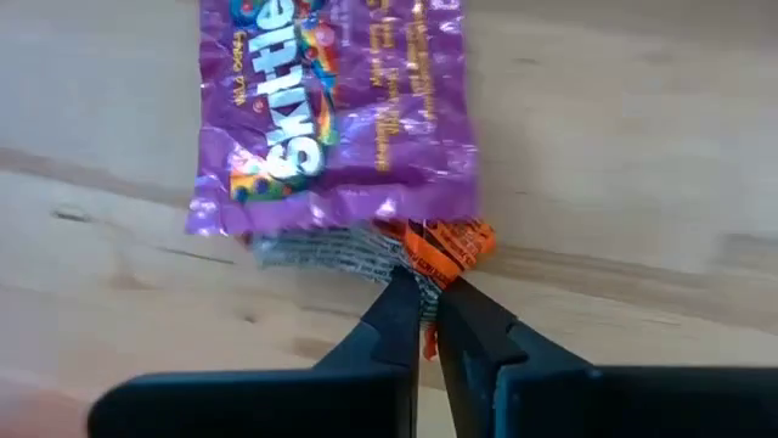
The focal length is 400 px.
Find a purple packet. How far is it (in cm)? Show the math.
Pixel: (338, 146)
Edge pixels: (202, 117), (467, 117)
Size in pixels = 467 - 202 = 265 px
Physical size ~ 7.2 cm
Distance = focal length * physical size / size in pixels = 400 * 7.2 / 265 = 10.9 cm
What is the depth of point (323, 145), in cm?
10.3
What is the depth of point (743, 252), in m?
0.111
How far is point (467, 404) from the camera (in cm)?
7.5
